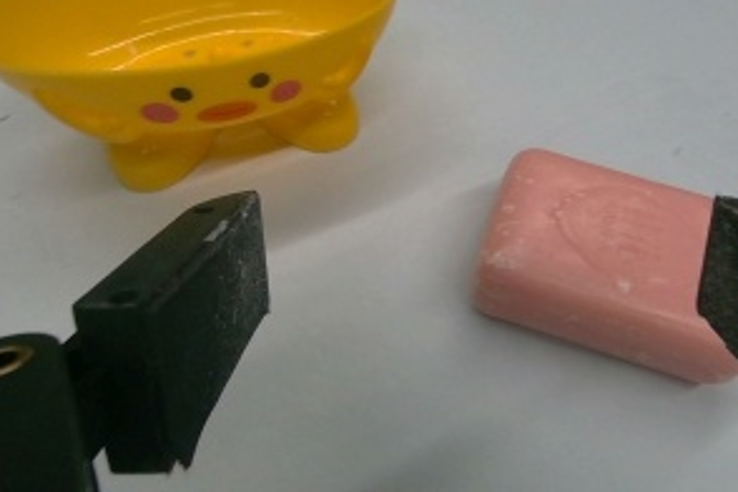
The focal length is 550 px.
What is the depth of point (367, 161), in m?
0.20
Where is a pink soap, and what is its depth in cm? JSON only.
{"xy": [591, 267], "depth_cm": 14.4}
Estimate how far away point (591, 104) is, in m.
0.23
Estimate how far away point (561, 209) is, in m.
0.15
